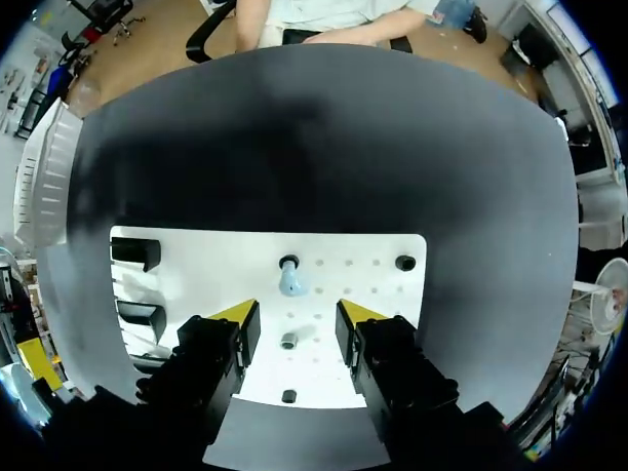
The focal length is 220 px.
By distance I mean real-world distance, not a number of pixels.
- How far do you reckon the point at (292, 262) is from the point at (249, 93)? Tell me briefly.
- About 15.0 cm.
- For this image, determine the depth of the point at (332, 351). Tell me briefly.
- The depth is 15.0 cm.
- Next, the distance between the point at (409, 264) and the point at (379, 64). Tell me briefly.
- 18.2 cm or so.
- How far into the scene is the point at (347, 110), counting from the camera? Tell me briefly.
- I'd say 15.4 cm.
